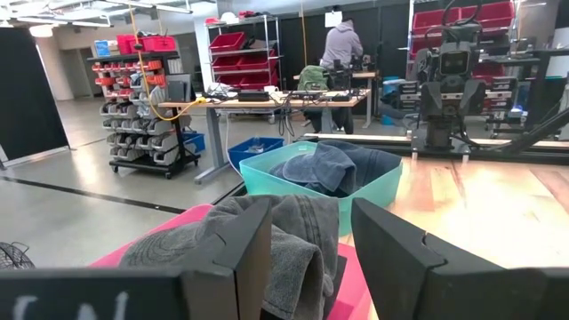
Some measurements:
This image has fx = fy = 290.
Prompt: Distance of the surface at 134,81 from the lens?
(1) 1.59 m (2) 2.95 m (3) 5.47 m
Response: (2)

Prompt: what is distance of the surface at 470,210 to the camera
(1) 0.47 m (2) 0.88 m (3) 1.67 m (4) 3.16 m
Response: (1)

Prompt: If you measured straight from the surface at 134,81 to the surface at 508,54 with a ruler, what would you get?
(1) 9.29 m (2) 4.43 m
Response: (2)

